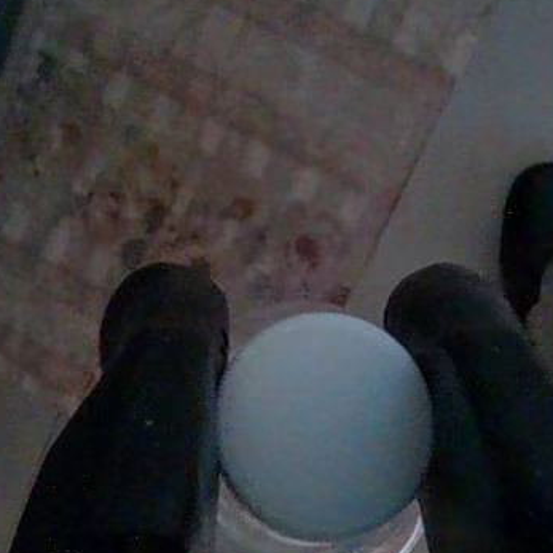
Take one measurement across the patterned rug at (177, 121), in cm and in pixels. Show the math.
Actual span ≈ 40.1 cm
Opposite edges: (23, 69), (397, 196)
Span in the image = √((397 − 23)² + (196 − 69)²) = 395 px
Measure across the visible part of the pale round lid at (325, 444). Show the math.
Actual span ≈ 2.7 cm
Opposite edges: (325, 313), (325, 539)
Span in the image = 539 − 313 = 226 px
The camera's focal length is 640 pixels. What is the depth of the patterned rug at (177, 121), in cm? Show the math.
Distance = focal length × actual span ÷ span in the image = 640 × 40.1 ÷ 395 = 65.0 cm
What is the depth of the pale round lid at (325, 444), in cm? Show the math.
Distance = focal length × actual span ÷ span in the image = 640 × 2.7 ÷ 226 = 7.6 cm
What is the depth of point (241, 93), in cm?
62.3
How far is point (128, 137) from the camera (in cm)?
65.2
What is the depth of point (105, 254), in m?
0.68
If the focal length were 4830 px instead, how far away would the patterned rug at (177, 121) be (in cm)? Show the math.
Distance = focal length × actual span ÷ span in the image = 4830 × 40.1 ÷ 395 = 490.3 cm
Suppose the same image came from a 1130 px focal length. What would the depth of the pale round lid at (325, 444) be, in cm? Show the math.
Distance = focal length × actual span ÷ span in the image = 1130 × 2.7 ÷ 226 = 13.5 cm
